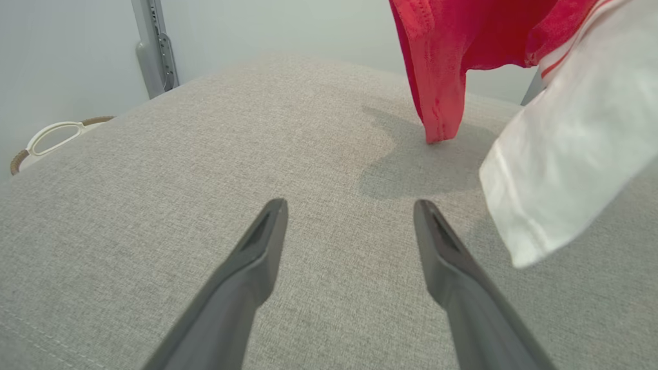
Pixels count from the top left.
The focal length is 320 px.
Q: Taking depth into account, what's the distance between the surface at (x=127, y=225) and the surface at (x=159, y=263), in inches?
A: 1.7 inches.
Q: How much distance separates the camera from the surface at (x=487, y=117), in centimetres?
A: 36.5 centimetres.
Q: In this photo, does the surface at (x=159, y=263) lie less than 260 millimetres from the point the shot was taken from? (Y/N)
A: Y.
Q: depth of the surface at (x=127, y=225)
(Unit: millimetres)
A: 217 millimetres.
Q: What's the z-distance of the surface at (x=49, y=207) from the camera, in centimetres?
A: 22.7 centimetres.
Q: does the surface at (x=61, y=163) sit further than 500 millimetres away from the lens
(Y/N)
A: N.
